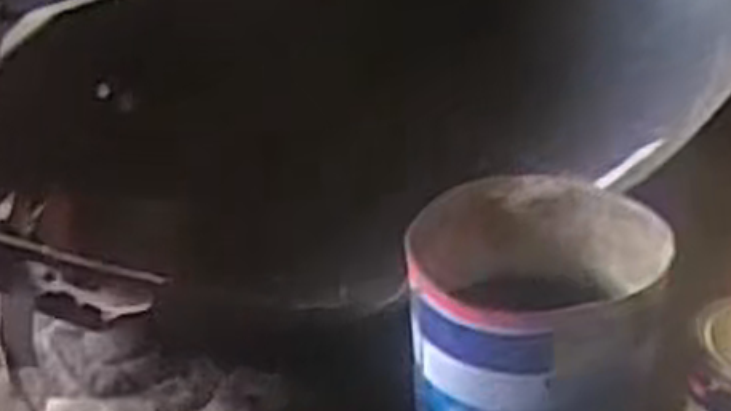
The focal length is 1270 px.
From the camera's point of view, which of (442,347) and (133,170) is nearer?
(442,347)

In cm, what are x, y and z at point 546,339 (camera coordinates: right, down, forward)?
(11.2, 8.3, 79.3)

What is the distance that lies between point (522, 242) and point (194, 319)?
0.864ft

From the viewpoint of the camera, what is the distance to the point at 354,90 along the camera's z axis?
4.226ft

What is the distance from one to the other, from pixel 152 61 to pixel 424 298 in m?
0.397

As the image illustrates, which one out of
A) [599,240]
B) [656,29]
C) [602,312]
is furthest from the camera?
[656,29]

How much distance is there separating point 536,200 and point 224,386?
0.279 m

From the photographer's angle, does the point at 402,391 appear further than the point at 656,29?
No

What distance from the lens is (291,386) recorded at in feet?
3.223

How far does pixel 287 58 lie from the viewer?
120.4 centimetres

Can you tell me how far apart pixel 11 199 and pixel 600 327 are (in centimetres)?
55.7

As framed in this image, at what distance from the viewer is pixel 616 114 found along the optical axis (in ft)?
3.971

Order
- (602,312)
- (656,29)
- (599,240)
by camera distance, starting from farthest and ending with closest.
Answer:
(656,29) > (599,240) > (602,312)

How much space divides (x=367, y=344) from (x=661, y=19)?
434mm

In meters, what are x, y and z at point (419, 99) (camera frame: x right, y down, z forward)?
(0.057, -0.110, 1.340)

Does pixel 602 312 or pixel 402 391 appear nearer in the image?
pixel 602 312

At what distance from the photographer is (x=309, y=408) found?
0.975 m

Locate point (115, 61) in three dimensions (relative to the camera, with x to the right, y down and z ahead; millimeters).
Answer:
(-210, -121, 1062)

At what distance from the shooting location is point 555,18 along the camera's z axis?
4.225 ft

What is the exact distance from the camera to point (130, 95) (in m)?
1.099

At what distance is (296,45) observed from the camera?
1.200 m

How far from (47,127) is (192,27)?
15.3 cm

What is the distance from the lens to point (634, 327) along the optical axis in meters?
0.811
